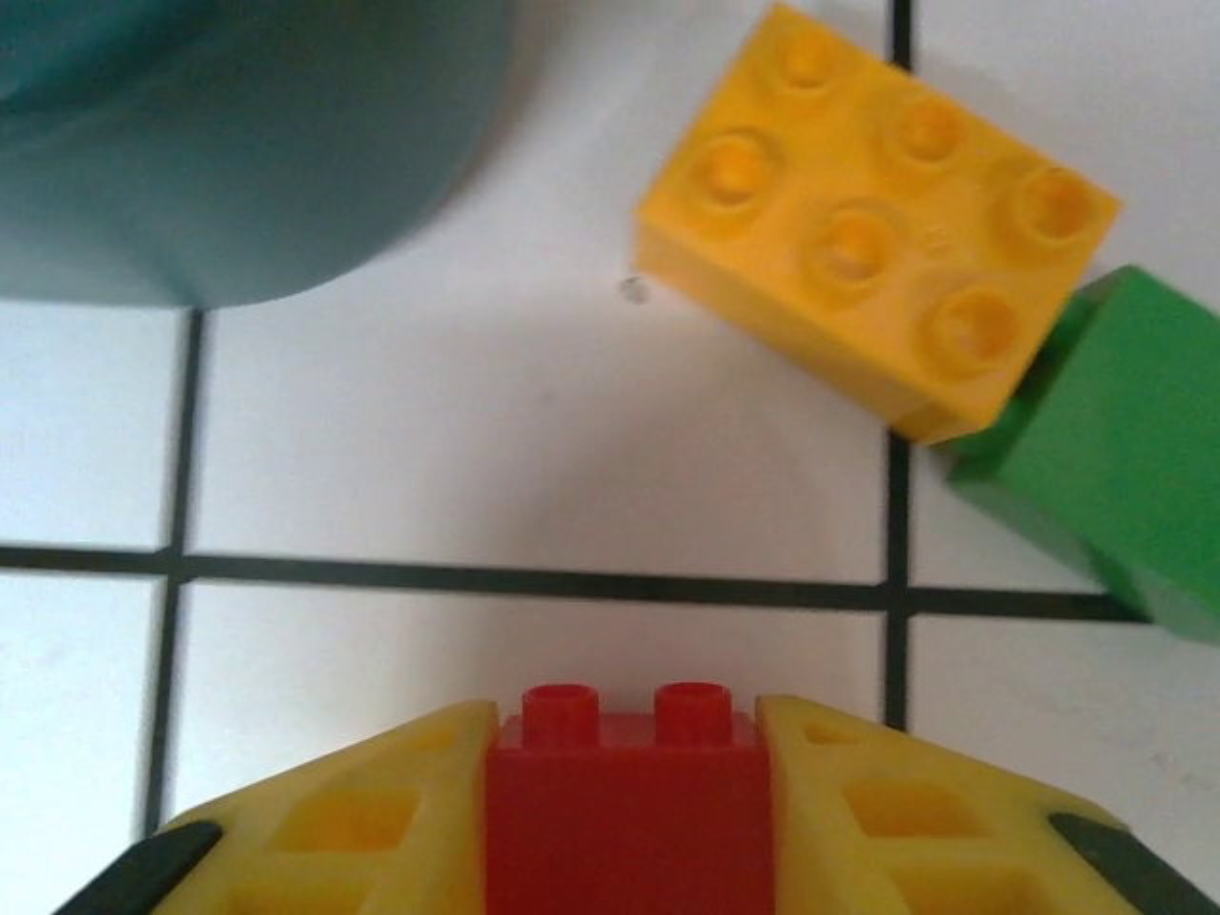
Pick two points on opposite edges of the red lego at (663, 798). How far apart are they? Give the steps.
Physical span ≈ 3.0 cm
Opposite edges: (487, 798), (771, 798)
Span in the image = 771 - 487 = 284 px
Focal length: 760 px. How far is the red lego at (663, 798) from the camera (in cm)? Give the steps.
Distance from the camera = focal length * physical span / span in the image = 760 * 3.0 / 284 = 8.0 cm
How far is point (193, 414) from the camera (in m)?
0.11
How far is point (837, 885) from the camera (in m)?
0.06
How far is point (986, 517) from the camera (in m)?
0.10
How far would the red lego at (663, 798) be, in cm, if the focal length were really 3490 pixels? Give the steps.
Distance from the camera = focal length * physical span / span in the image = 3490 * 3.0 / 284 = 36.9 cm
